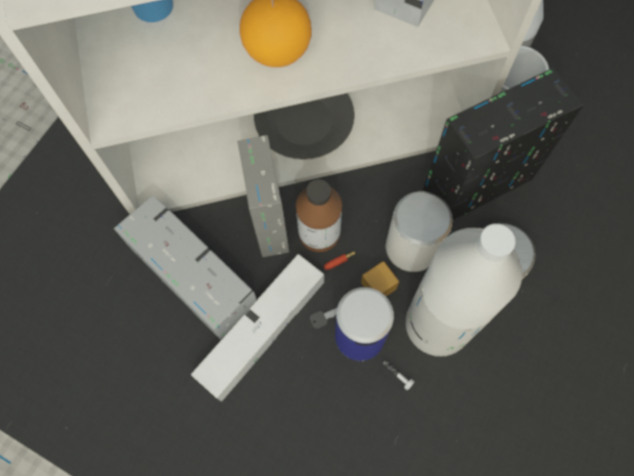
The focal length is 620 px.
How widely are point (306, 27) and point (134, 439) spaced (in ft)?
1.806

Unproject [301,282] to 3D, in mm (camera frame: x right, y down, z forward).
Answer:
(-21, 59, 824)

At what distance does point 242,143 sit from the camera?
29.65 inches

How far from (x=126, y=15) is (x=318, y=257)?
40.5cm

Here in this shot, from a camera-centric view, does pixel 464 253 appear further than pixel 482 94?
No

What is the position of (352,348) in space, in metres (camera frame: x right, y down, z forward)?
(0.043, 0.135, 0.759)

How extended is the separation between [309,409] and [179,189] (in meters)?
0.366

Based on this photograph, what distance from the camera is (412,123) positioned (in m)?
0.943

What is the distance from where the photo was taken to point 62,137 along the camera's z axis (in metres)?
0.954

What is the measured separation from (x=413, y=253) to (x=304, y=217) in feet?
0.487

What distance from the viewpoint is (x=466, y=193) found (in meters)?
0.814

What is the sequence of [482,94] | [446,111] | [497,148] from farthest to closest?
1. [446,111]
2. [482,94]
3. [497,148]

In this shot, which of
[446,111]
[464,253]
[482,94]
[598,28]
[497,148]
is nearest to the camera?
[464,253]

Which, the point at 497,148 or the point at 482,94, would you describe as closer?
the point at 497,148

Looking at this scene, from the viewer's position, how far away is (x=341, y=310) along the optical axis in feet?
2.373

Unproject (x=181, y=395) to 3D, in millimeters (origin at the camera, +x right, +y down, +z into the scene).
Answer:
(-178, 206, 809)

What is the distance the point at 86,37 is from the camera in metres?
0.759

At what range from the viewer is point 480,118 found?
0.729 meters

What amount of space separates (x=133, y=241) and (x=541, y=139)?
54.0cm

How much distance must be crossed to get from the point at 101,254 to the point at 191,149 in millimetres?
203

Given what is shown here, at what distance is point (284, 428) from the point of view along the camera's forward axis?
0.793 meters

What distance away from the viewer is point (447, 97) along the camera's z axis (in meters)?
0.959

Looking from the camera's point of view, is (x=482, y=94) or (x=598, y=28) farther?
(x=598, y=28)
